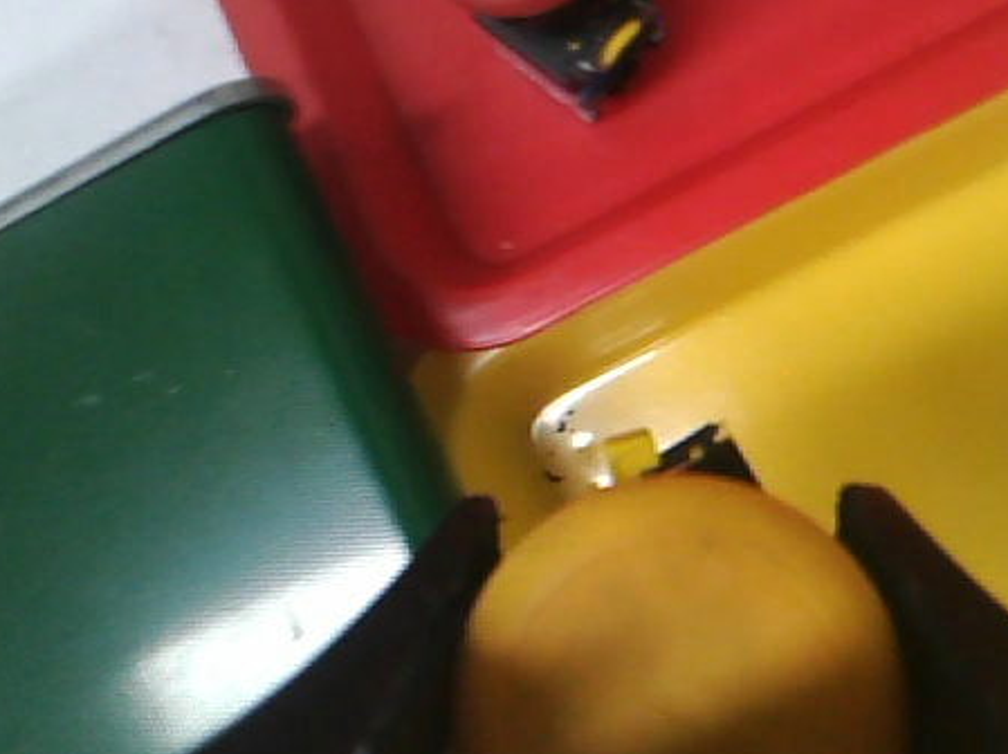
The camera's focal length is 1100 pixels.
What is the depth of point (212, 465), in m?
0.209
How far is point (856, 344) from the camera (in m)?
0.266
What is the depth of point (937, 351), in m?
0.264
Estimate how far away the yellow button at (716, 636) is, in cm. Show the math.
Real size ≈ 3.4 cm
Edge pixels: (465, 636), (894, 636)
Size in pixels = 894 - 465 = 429 px
Distance from the camera = focal length · real size / size in pixels = 1100 · 3.4 / 429 = 8.7 cm
